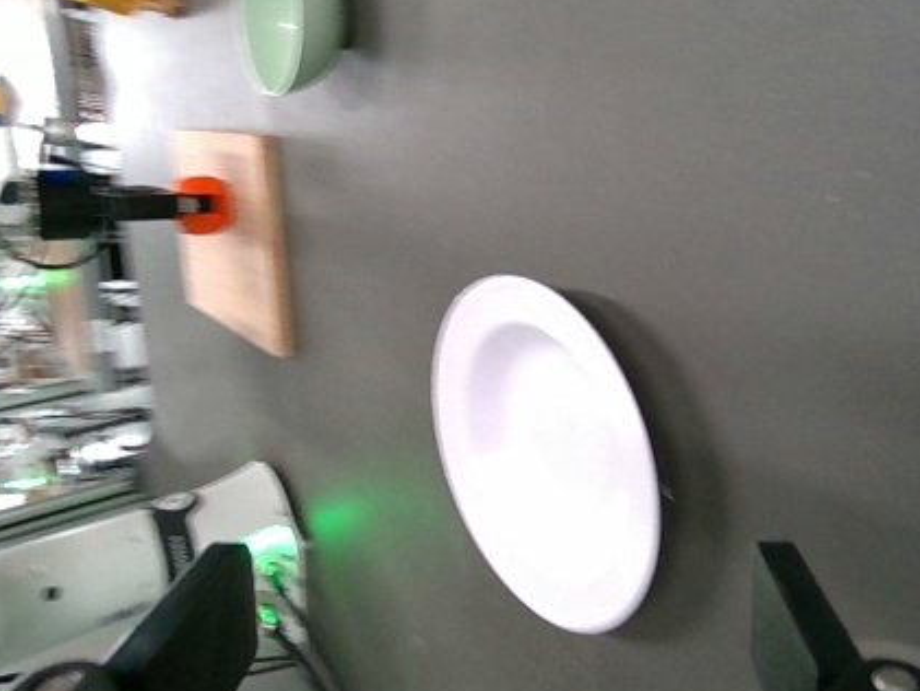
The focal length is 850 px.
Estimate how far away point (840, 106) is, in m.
0.356
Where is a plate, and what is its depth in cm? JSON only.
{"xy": [538, 420], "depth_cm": 54.8}
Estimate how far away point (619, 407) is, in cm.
44.7
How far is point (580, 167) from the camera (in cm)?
49.6
